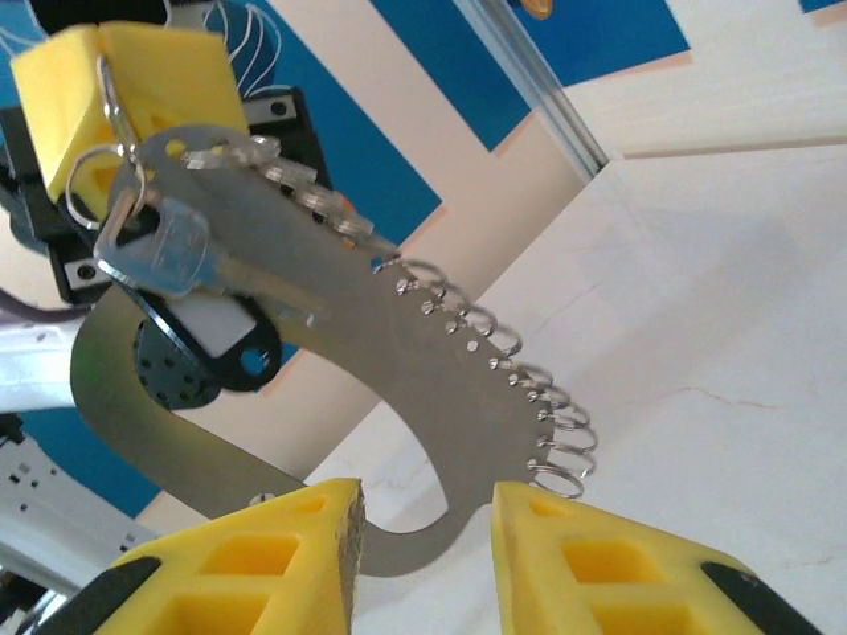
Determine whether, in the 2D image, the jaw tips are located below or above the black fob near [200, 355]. In the 2D image, the jaw tips are below the black fob near [200, 355].
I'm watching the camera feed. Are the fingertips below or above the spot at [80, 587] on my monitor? In the picture, the fingertips are above the spot at [80, 587].
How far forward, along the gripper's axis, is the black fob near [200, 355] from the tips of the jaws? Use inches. About 1.4 inches along the axis.
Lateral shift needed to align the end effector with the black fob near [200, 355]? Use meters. For the black fob near [200, 355]: 0.053 meters to the left.
